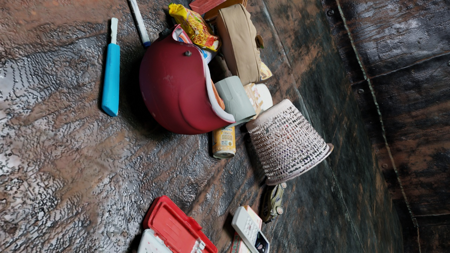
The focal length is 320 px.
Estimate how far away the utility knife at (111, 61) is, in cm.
60.2
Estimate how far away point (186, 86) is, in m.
0.574
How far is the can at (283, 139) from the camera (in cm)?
111.1
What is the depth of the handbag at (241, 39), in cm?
83.7
